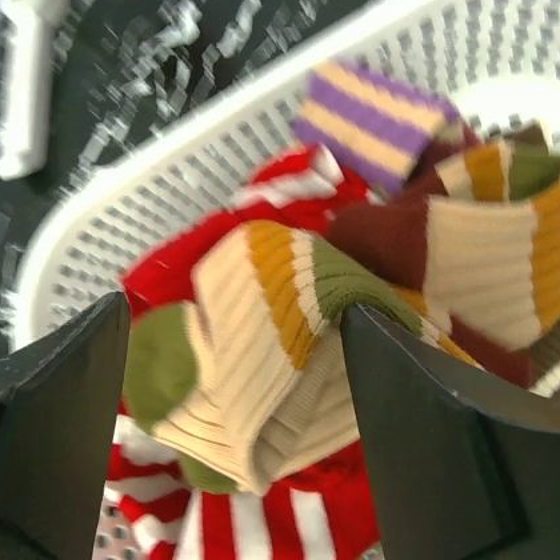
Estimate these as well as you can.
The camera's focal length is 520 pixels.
jaw tips to the basket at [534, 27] forward along the tool axis	17 centimeters
left or right from the jaws to the basket	right
